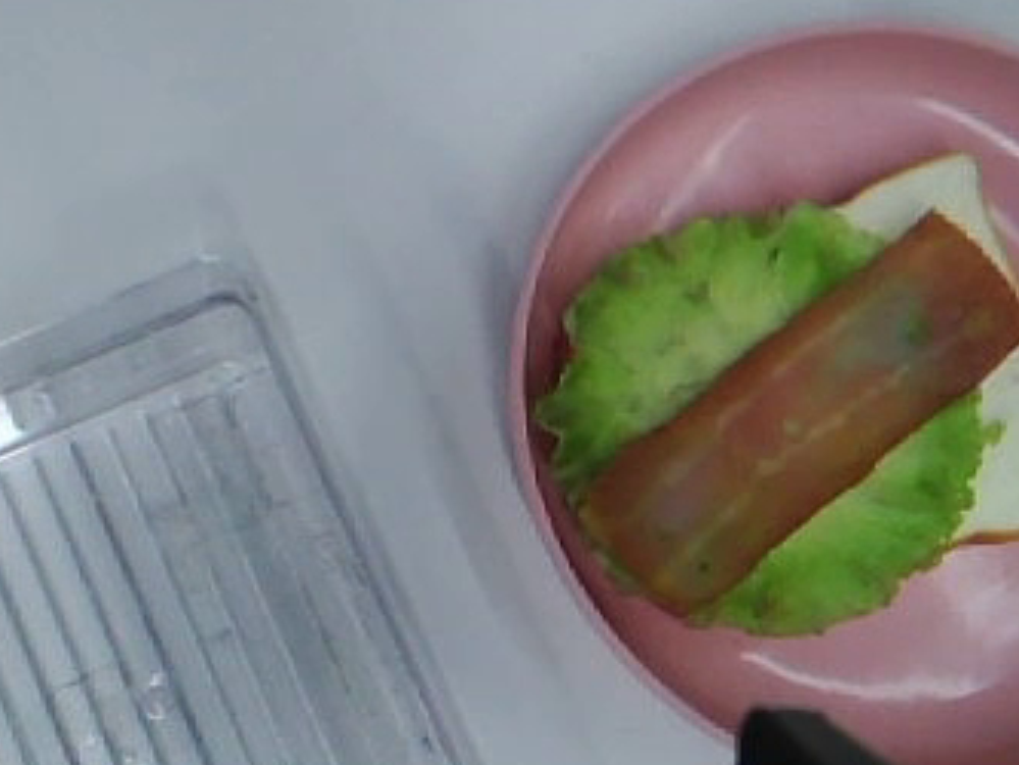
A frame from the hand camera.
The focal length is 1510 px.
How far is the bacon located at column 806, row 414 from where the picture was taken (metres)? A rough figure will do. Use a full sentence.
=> Seen from the camera, the bacon located at column 806, row 414 lies at a depth of 0.40 metres.
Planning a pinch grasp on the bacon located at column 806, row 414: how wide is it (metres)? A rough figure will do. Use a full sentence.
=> The true width of the bacon located at column 806, row 414 is 0.04 metres.
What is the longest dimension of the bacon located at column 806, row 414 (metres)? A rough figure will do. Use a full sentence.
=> End to end, the bacon located at column 806, row 414 spans about 0.13 metres.
